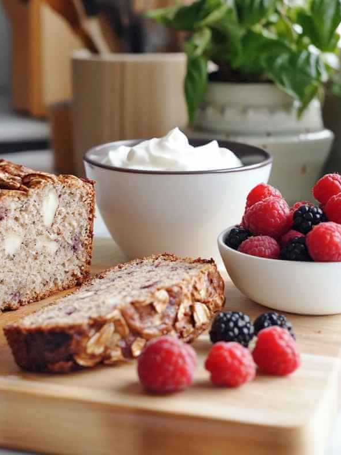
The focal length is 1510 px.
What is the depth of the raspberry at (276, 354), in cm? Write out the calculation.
Edge pixels: (276, 326), (276, 376)
True span ≈ 2.5 cm
Span in pixels = 376 − 326 = 50 px
Depth = focal length × true span / span in pixels = 1510 × 2.5 / 50 = 75.5 cm
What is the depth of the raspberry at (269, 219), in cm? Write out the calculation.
Edge pixels: (242, 218), (291, 218)
True span ≈ 2.7 cm
Span in pixels = 291 − 242 = 49 px
Depth = focal length × true span / span in pixels = 1510 × 2.7 / 49 = 83.2 cm
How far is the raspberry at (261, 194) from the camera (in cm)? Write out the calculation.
Edge pixels: (245, 207), (282, 196)
True span ≈ 2.2 cm
Span in pixels = √((282 − 245)² + (207 − 196)²) = 39 px
Depth = focal length × true span / span in pixels = 1510 × 2.2 / 39 = 85.2 cm
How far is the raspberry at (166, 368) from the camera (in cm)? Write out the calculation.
Edge pixels: (136, 365), (196, 365)
True span ≈ 2.9 cm
Span in pixels = 196 − 136 = 60 px
Depth = focal length × true span / span in pixels = 1510 × 2.9 / 60 = 73.0 cm
